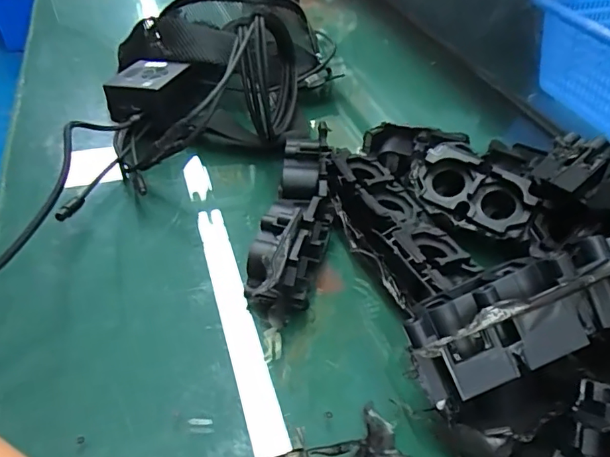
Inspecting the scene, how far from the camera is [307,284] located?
1.329 feet

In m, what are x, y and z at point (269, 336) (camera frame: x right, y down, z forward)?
(-0.031, 0.095, 0.431)

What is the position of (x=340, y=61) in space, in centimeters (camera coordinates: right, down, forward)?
(9.6, -45.5, 134.0)

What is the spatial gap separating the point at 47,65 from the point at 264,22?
0.34 meters

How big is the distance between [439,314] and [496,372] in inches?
1.64

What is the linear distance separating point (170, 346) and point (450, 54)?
656mm

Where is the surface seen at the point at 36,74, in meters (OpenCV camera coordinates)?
(-0.351, -0.202, 0.635)

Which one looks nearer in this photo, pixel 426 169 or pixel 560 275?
pixel 560 275

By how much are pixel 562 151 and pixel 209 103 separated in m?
0.30

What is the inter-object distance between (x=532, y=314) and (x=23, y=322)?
35.0 centimetres

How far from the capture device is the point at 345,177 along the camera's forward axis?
422 mm

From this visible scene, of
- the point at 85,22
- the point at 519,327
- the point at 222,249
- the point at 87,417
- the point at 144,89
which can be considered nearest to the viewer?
the point at 519,327

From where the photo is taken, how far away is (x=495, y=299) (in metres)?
0.27

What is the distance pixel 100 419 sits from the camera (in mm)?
315

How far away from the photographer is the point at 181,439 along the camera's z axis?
0.32m

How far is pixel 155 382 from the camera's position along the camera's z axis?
0.34 meters

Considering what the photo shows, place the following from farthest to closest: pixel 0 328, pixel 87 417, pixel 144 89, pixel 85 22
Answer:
pixel 85 22 → pixel 144 89 → pixel 0 328 → pixel 87 417

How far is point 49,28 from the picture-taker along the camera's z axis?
3.522 feet

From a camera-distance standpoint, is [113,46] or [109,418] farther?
[113,46]

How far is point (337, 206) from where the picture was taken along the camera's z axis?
450 mm

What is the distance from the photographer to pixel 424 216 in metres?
0.42

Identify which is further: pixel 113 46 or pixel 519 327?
pixel 113 46

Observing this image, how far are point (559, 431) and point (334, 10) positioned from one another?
965 mm
